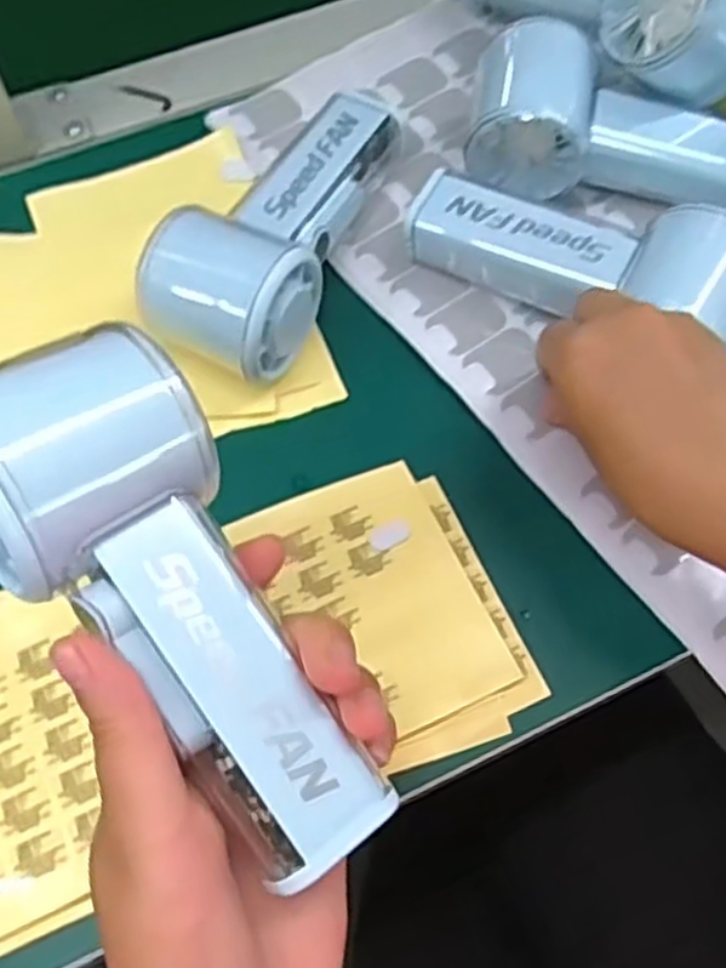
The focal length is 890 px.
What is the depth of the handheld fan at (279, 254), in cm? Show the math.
Edge pixels: (349, 92), (226, 368)
Physical span ≈ 13.3 cm
Apparent span = √((349 − 226)² + (368 − 92)²) = 302 px
Distance from the camera = focal length × physical span ÷ apparent span = 890 × 13.3 ÷ 302 = 39.2 cm
